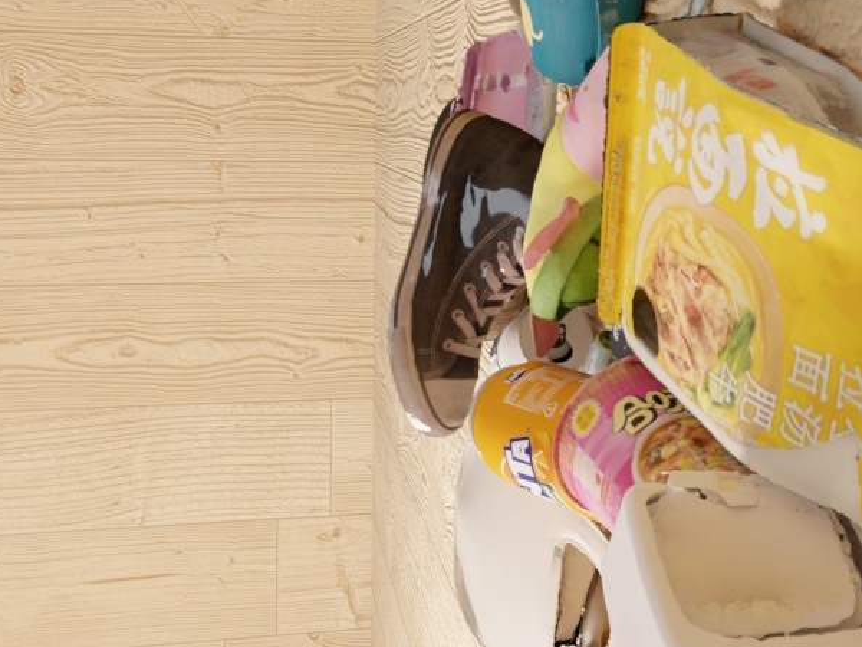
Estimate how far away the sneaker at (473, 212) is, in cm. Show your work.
Opposite edges: (489, 114), (461, 343)
Physical size across the view ≈ 20.7 cm
Apparent size = √((489 - 461)² + (343 - 114)²) = 231 px
Focal length ≈ 1320 px
Distance from the camera = focal length × physical size / apparent size = 1320 × 20.7 / 231 = 118.3 cm
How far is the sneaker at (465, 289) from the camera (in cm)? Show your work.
Opposite edges: (498, 117), (423, 432)
Physical size across the view ≈ 22.8 cm
Apparent size = √((498 - 423)² + (432 - 117)²) = 324 px
Distance from the camera = focal length × physical size / apparent size = 1320 × 22.8 / 324 = 92.9 cm
